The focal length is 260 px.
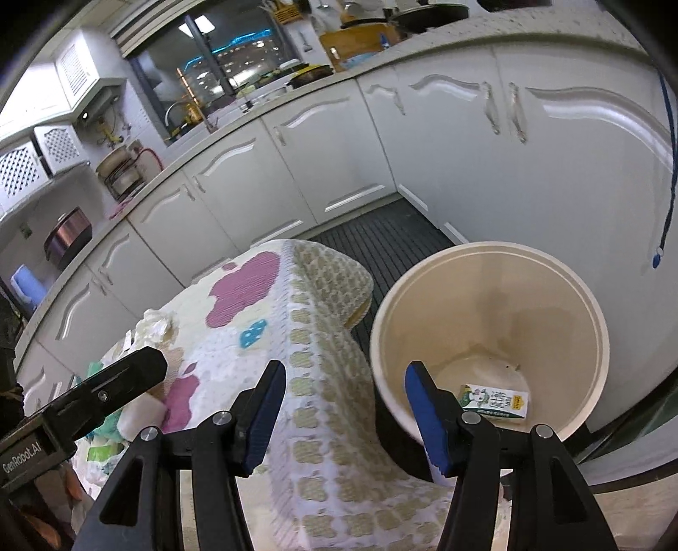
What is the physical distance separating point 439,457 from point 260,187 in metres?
1.329

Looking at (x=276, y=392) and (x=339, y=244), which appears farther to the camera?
(x=339, y=244)

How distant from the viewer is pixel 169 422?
217 mm

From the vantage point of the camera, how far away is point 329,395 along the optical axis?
0.632 feet

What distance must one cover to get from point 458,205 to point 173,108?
1.912 m

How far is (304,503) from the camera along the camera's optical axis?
0.129 m

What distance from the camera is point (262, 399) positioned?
0.291 ft

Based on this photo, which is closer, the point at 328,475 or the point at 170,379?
the point at 328,475

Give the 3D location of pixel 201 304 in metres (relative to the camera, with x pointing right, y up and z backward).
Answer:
(-0.207, -0.006, -0.350)

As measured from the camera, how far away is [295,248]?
1.245 feet

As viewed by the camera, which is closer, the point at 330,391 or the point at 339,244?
the point at 330,391

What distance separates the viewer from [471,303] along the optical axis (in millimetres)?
368

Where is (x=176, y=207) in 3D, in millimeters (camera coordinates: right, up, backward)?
(-858, 492, -1111)

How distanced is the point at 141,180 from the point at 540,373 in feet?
7.325

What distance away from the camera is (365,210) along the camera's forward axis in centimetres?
136.2

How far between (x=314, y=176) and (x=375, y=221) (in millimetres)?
383

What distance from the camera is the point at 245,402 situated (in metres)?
0.087
